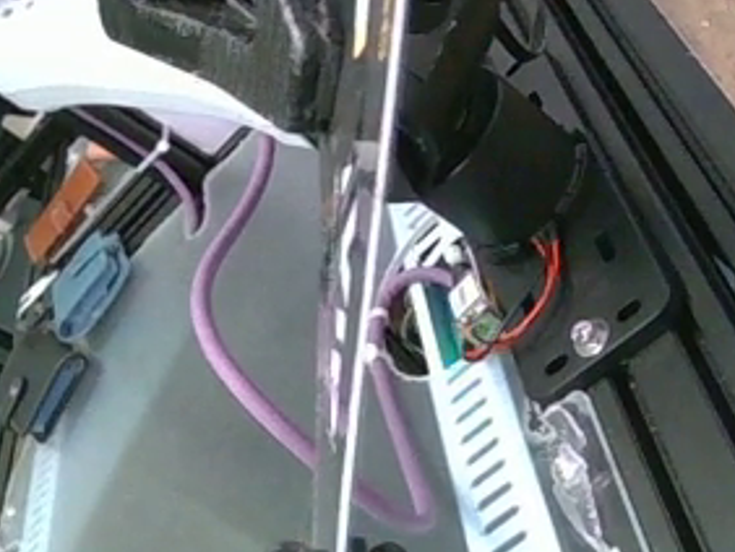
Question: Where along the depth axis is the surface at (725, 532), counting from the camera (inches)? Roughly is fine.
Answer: 13 in

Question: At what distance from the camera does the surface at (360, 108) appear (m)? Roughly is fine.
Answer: 0.10 m

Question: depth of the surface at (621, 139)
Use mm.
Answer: 439 mm

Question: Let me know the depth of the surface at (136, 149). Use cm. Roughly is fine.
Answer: 74 cm

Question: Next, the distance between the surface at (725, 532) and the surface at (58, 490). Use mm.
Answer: 510 mm

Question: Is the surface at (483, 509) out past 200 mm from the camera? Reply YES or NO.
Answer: YES

